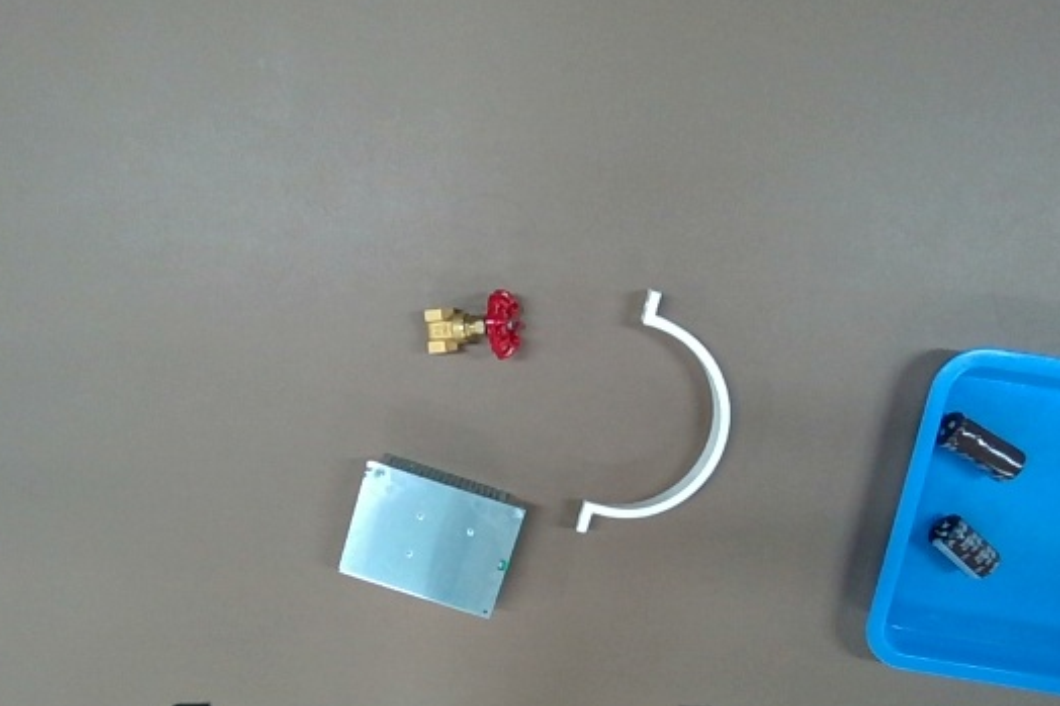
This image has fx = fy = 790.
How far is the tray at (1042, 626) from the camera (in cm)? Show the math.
True size ≈ 26.5 cm
Edges: (998, 682), (1047, 359)
Size in the image = √((1047 - 998)² + (682 - 359)²) = 327 px
Distance = focal length · true size / size in the image = 790 · 26.5 / 327 = 64.0 cm
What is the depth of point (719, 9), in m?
0.571
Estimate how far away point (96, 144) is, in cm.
61.7
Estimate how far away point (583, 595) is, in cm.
67.1
